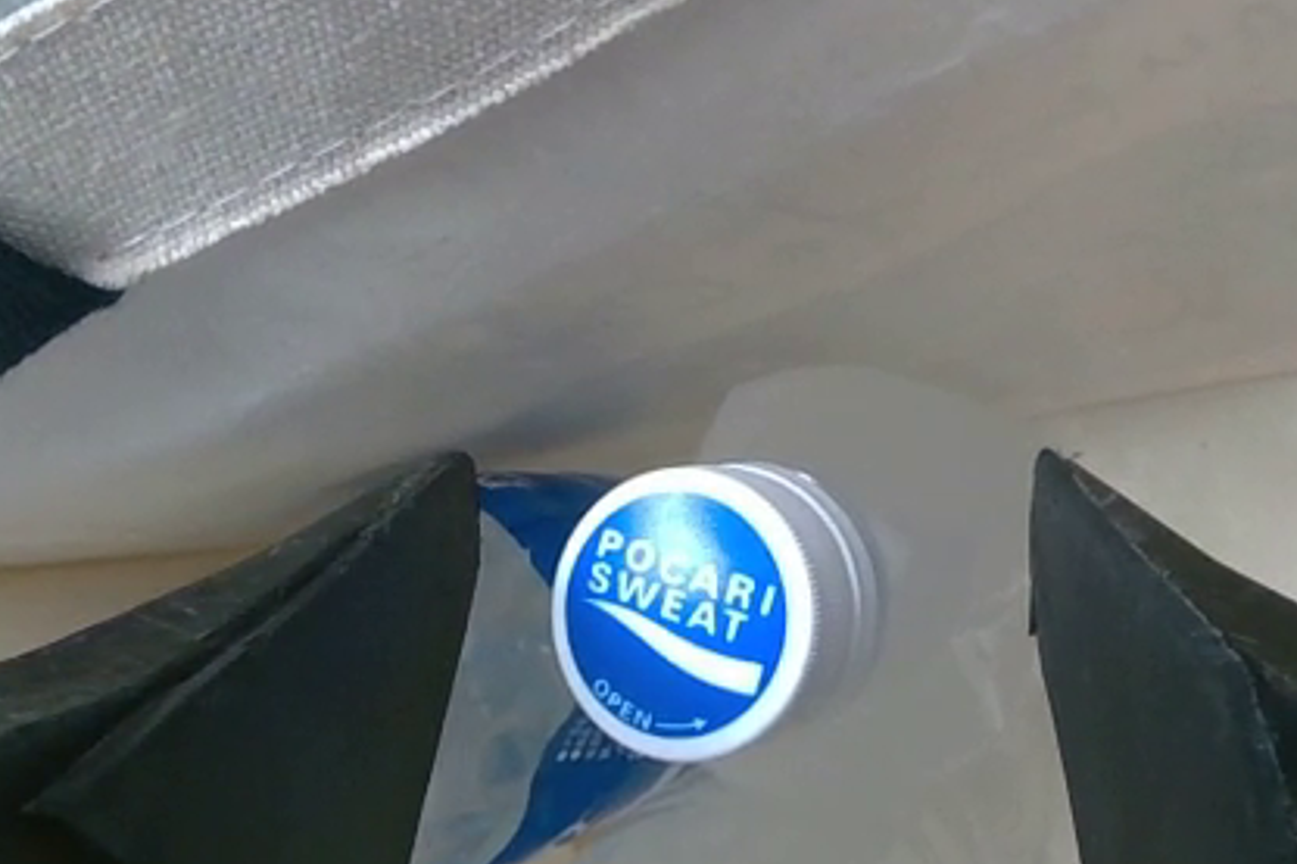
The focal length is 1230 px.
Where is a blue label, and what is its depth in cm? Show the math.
Position in the image: (675, 609)
Edges: (593, 532), (758, 698)
Span in pixels = sqrt((758 - 593)^2 + (698 - 532)^2) = 234 px
Physical span: about 2.4 cm
Distance = focal length * physical span / span in pixels = 1230 * 2.4 / 234 = 12.6 cm
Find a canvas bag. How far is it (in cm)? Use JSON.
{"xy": [1180, 26], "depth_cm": 12.7}
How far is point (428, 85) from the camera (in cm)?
10.5
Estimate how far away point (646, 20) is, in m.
0.104
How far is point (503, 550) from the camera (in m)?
0.177
